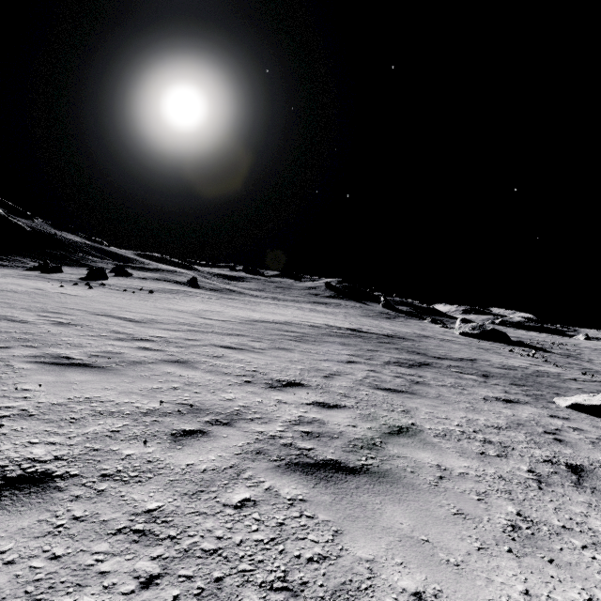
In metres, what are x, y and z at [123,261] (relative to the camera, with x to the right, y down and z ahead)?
(-35.82, -7.89, 60.81)

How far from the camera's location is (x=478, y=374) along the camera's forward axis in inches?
450

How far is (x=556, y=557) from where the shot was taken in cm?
212

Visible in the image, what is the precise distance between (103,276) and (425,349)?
104ft

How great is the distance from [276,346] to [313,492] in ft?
24.9

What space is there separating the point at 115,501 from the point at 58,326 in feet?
23.2

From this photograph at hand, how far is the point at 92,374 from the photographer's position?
4262mm

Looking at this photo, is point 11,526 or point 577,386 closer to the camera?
point 11,526

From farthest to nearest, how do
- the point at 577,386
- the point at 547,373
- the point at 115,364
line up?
the point at 547,373, the point at 577,386, the point at 115,364

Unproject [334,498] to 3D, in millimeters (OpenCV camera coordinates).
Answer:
(269, 1549, 2355)

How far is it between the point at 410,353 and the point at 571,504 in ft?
37.8

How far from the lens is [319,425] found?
382 centimetres

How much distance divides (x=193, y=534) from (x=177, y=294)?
27.3 metres

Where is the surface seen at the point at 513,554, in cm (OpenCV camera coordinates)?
(146, 175, 207)

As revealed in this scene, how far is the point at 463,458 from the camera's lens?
3592mm

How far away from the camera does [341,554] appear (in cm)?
180

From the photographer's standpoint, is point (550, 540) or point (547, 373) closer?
point (550, 540)

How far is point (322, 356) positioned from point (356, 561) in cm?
772

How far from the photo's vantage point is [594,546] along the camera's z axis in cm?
233

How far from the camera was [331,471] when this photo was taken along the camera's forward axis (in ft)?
9.00

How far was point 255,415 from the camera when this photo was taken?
3.78 meters

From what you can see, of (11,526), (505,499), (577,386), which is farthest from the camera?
(577,386)

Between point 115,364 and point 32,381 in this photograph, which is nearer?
point 32,381
